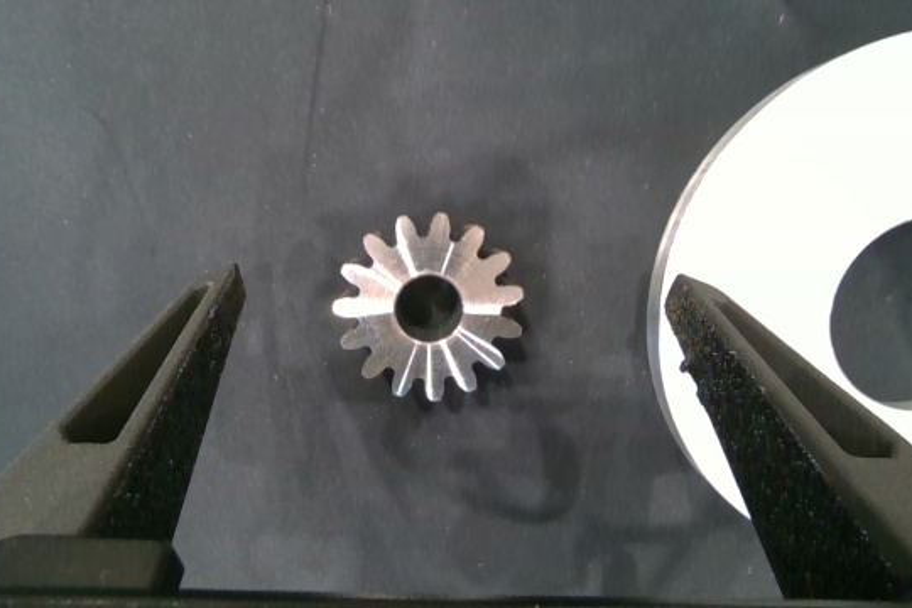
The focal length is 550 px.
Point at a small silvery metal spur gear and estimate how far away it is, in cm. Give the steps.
Location: (431, 301)
Opposite edges: (392, 368), (474, 227)
Span in pixels = sqrt((474 - 392)^2 + (368 - 227)^2) = 163 px
Actual span: about 3.7 cm
Distance from the camera = focal length * actual span / span in pixels = 550 * 3.7 / 163 = 12.5 cm
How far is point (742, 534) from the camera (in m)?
0.16
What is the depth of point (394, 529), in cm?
15.8
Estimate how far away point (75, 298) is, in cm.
14.8
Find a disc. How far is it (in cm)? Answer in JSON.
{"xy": [828, 169], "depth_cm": 13.2}
